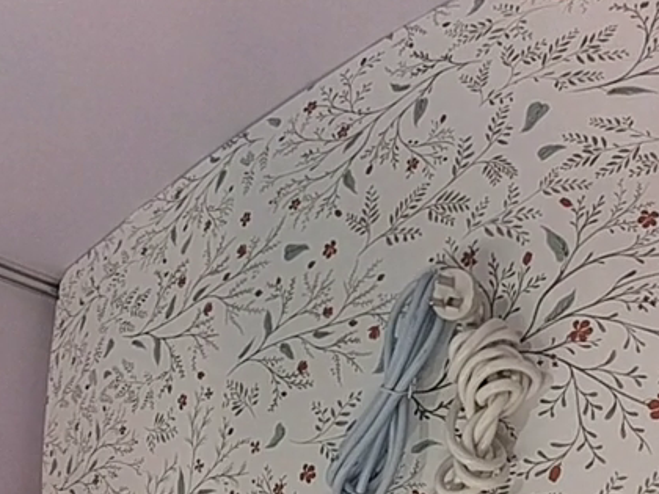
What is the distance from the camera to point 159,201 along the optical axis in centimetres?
74.9

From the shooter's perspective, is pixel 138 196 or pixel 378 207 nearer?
pixel 378 207

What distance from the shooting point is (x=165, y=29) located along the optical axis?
529 millimetres

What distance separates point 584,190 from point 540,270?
2.68 inches

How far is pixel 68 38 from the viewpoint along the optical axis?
51.6cm

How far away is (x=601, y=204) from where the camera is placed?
13.52 inches

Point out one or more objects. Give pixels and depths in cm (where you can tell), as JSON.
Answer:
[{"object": "plug", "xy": [451, 290], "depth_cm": 34.6}, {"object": "grey-blue cord", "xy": [377, 428]}, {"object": "knotted white cord", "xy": [480, 397]}]

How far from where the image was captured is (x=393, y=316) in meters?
0.398

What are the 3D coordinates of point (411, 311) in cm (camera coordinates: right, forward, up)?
(5.6, 35.9, -4.3)

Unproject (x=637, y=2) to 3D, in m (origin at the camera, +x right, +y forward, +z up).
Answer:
(0.262, 0.378, 0.217)

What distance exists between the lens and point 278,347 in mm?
489

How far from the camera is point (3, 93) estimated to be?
0.562 m

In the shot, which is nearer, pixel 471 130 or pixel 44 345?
pixel 471 130

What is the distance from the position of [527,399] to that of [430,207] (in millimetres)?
180

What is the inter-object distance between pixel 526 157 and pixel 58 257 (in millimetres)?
793

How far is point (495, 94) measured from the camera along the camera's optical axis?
17.31 inches

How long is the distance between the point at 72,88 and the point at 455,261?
48.3 centimetres

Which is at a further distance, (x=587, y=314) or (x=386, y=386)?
(x=386, y=386)
